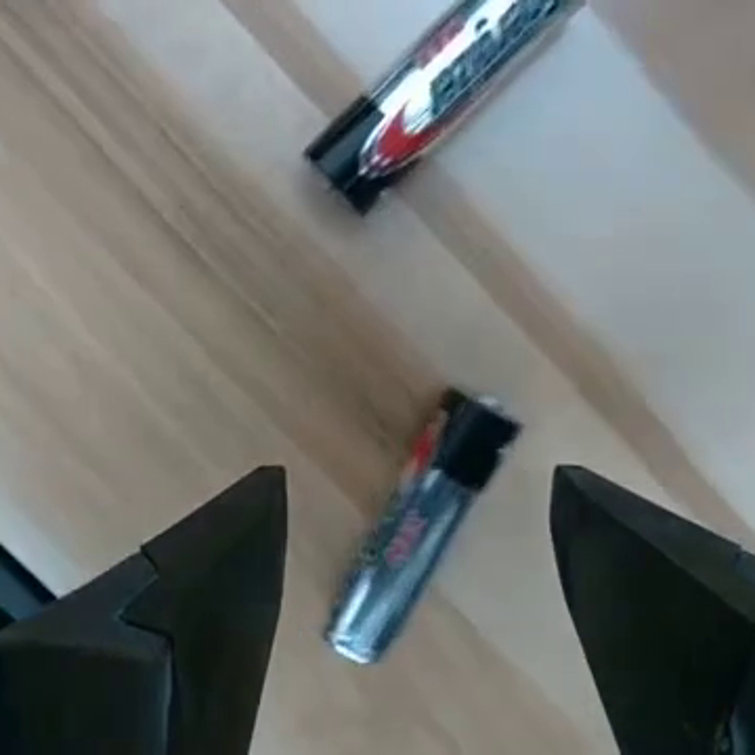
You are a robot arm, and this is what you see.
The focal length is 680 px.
horizontal and vertical fingertip correction for the battery (cm): right by 0.1 / down by 1.0
estimated depth of the battery (cm): 11.7
